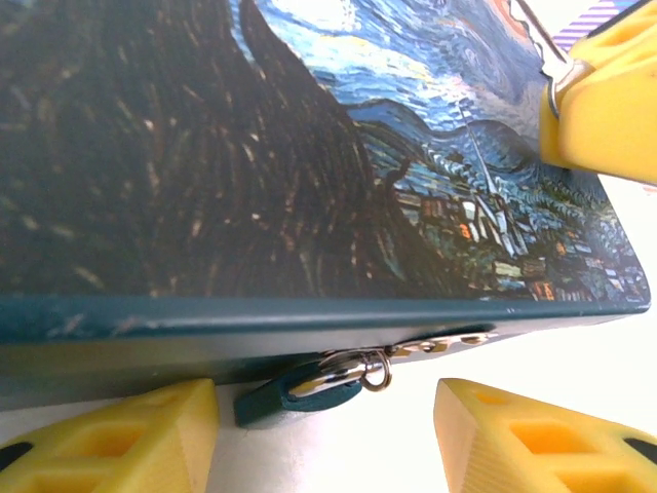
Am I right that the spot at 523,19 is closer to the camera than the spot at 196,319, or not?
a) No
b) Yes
a) No
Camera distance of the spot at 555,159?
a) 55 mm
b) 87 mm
b) 87 mm
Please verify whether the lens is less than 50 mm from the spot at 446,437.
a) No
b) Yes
a) No
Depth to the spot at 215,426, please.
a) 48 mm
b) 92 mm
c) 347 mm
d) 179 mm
b) 92 mm
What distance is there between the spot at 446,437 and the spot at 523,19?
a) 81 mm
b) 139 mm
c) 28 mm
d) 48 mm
b) 139 mm
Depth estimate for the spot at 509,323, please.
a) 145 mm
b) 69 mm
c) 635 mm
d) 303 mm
b) 69 mm
